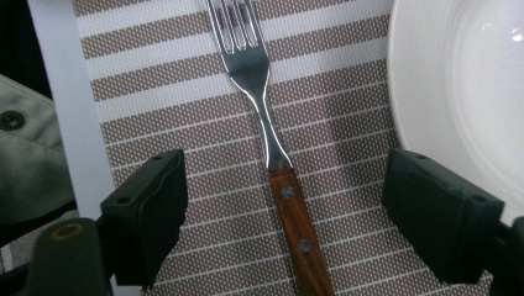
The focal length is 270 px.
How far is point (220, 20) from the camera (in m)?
0.140
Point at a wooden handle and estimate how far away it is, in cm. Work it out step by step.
Pixel: (299, 231)
Endpoints: (287, 238), (313, 230)
Span in the image = √((313 − 287)² + (238 − 230)²) = 27 px
Physical span ≈ 1.4 cm
Depth = focal length × physical span / span in the image = 270 × 1.4 / 27 = 14.0 cm
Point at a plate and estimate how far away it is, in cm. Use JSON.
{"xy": [455, 46], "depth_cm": 12.9}
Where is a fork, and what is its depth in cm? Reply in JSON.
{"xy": [241, 42], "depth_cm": 13.9}
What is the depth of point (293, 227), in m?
0.133
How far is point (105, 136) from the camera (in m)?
0.139
